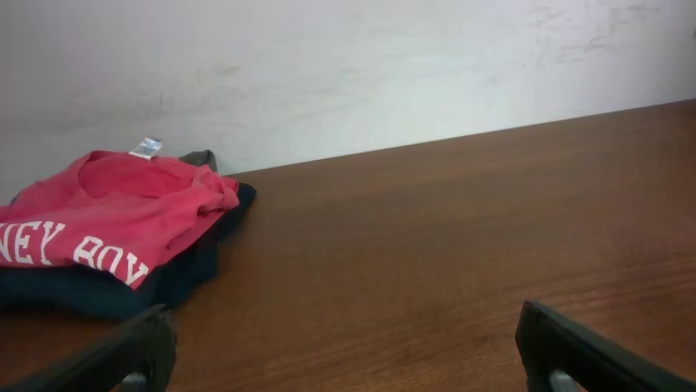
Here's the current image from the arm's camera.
fingertip approach distance the T-shirt at (103, 222)	21.5 centimeters
gripper lateral delta to the T-shirt at (103, 222)	left by 23.1 centimeters
